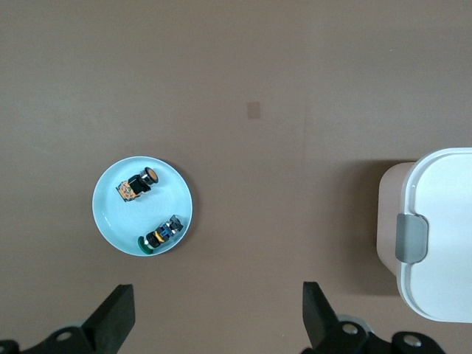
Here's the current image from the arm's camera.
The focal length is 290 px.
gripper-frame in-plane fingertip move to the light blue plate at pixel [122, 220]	21.2 centimeters left / 4.9 centimeters down
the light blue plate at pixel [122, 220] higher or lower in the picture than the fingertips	higher
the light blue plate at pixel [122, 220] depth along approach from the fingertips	37.6 centimeters
